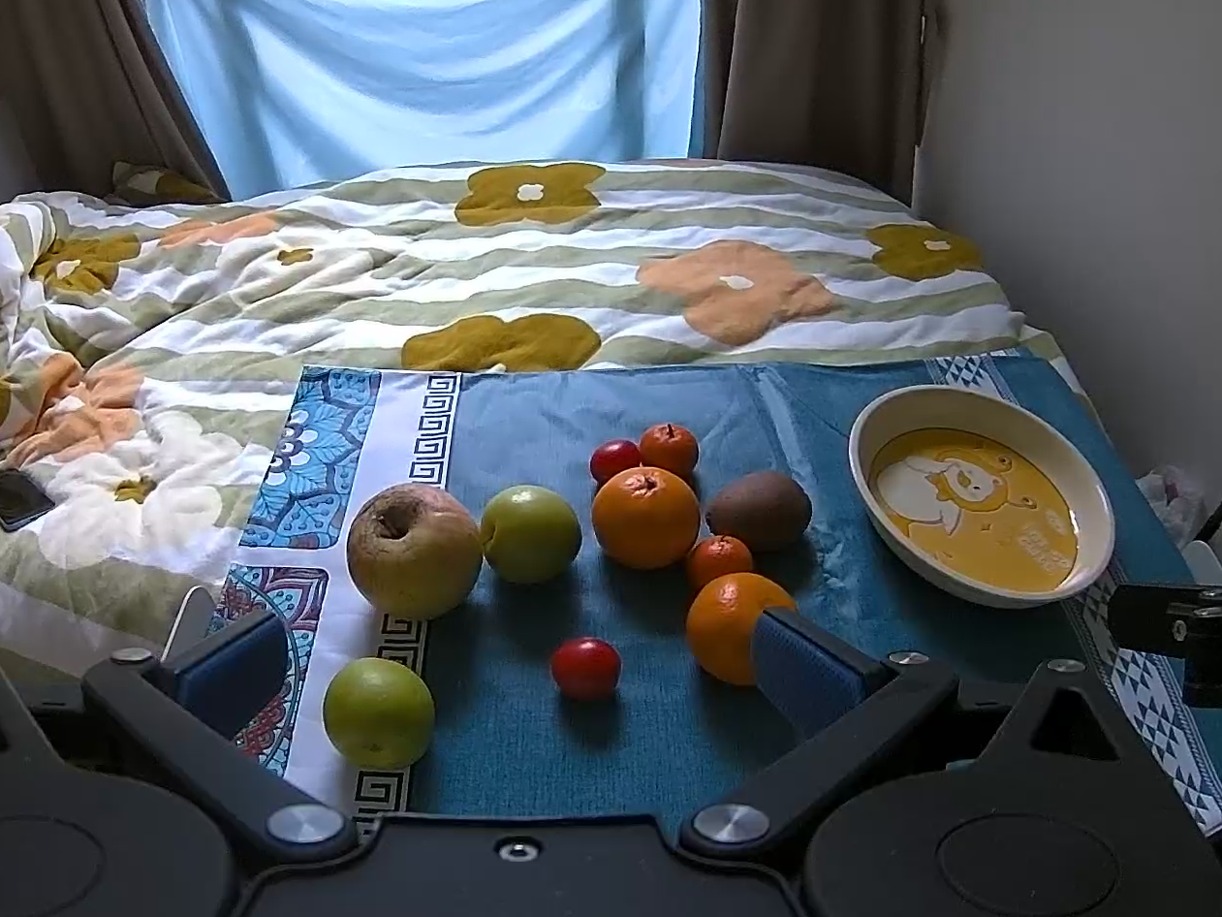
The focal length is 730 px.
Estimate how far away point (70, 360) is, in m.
0.96
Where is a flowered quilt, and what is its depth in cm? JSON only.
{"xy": [435, 285], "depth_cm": 109.5}
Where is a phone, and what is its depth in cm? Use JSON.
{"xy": [14, 500], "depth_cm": 75.7}
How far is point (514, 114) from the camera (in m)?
1.61
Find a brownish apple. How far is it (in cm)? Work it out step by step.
Position in the image: (413, 552)
Endpoints: (364, 503), (462, 601)
Size in the image = √((462 − 364)² + (601 − 503)²) = 139 px
Physical size ≈ 7.3 cm
Distance from the camera = focal length × physical size ÷ size in the image = 730 × 7.3 ÷ 139 = 38.3 cm
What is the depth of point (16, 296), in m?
0.91
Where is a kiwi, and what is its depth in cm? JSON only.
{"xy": [760, 510], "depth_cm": 40.0}
